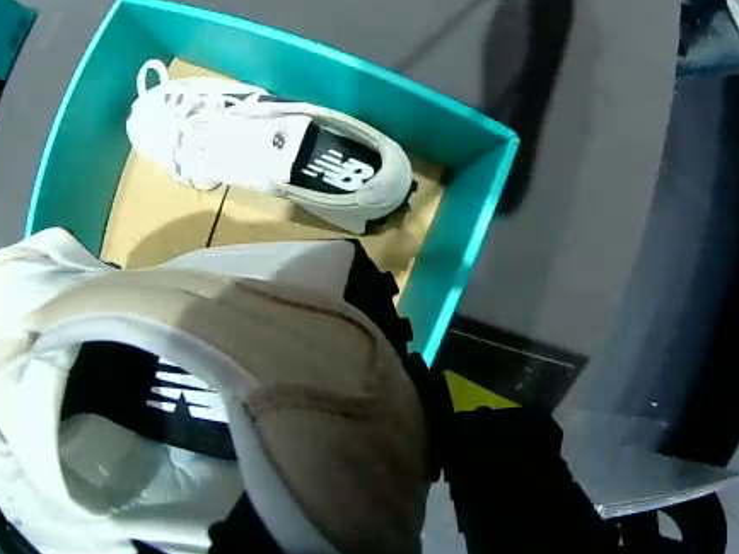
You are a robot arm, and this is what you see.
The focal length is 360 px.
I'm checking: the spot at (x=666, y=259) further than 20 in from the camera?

yes

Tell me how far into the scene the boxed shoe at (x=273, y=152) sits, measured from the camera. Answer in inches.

9.8 in

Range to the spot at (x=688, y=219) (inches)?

47.0 in

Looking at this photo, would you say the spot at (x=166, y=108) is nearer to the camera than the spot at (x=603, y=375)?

yes

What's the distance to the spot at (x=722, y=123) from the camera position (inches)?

43.9 in

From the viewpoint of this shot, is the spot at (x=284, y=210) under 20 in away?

yes

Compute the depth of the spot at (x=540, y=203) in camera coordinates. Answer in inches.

14.8 in

